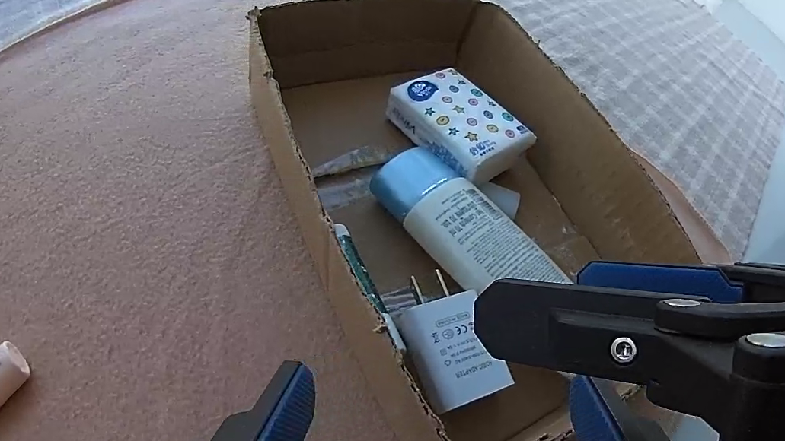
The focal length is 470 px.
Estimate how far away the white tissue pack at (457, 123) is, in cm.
27.9
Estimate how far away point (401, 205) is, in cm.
23.1
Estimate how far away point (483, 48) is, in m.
0.315
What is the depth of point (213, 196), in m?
0.230
